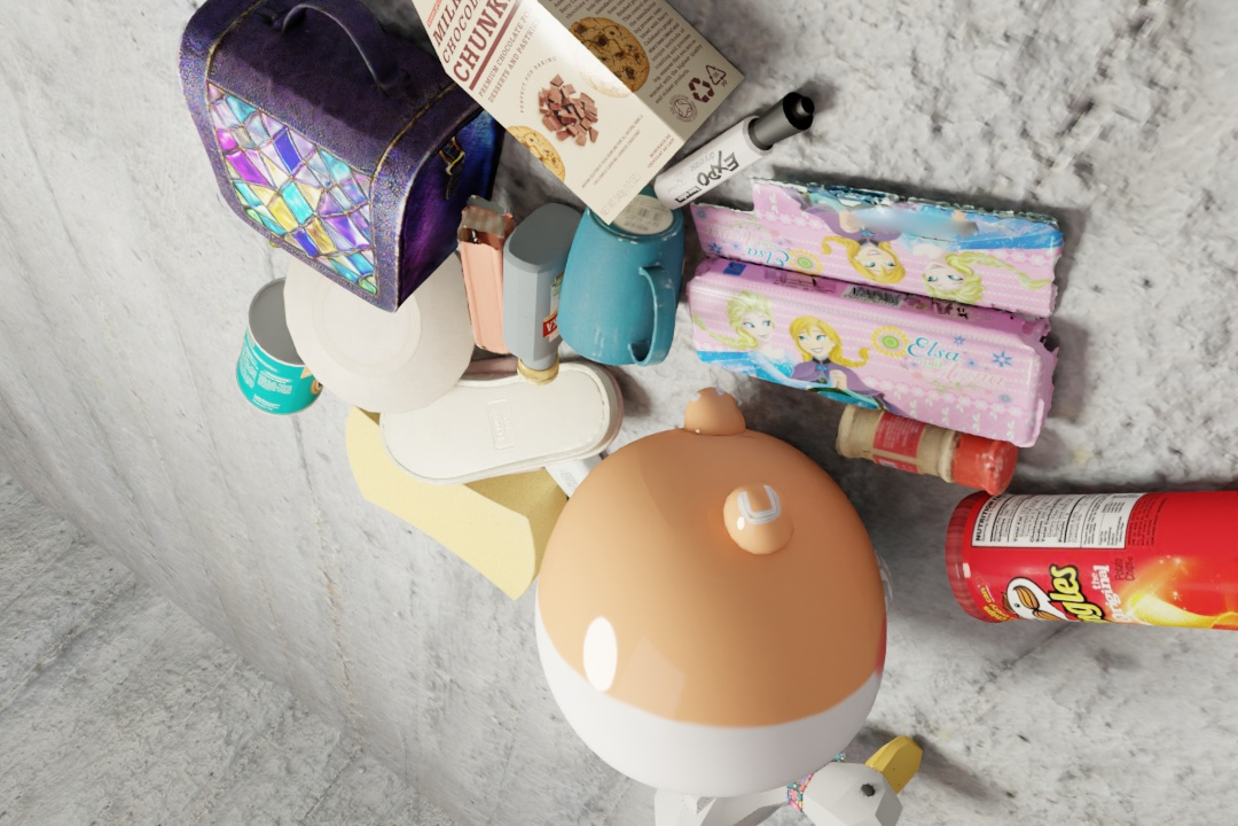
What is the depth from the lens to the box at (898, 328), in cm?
65.0
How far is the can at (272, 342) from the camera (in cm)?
112.2
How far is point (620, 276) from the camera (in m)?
0.67
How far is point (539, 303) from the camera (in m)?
0.79
